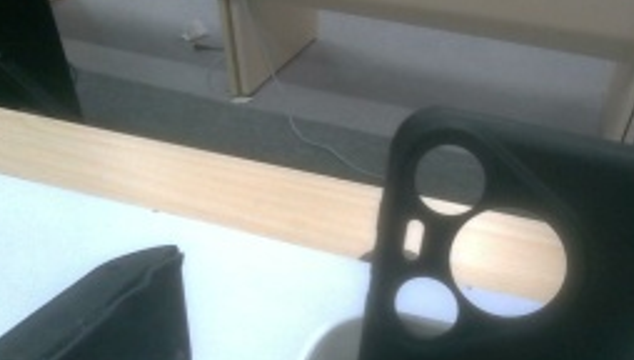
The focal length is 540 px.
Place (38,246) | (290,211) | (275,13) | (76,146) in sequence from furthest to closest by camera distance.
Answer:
(275,13) > (76,146) > (290,211) > (38,246)

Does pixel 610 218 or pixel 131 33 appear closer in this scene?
pixel 610 218

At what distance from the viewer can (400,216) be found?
139mm

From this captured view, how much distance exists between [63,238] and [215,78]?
5.450 ft

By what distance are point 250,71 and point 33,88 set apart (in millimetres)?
622

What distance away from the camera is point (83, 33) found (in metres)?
2.263

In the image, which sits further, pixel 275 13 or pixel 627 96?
pixel 275 13

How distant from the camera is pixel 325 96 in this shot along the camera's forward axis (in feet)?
6.070

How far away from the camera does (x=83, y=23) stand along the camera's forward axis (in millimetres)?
2332

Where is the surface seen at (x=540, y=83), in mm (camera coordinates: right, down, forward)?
(826, -357, 1945)

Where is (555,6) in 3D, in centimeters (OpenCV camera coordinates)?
(60.9, -44.3, 135.1)

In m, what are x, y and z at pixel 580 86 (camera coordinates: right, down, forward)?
(0.977, -0.351, 1.933)

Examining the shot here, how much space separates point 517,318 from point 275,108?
168.2cm

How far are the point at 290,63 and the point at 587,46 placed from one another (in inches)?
41.08

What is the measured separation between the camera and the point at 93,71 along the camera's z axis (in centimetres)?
200.9

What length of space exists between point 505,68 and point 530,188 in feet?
6.811

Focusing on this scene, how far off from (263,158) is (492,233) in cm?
124.0

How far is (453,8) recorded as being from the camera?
1.457 m

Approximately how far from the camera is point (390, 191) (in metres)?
0.139

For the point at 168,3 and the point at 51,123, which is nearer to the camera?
the point at 51,123

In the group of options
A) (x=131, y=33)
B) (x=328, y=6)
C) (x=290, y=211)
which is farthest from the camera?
(x=131, y=33)

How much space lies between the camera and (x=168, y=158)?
0.444 metres

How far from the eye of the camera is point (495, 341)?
0.136 metres
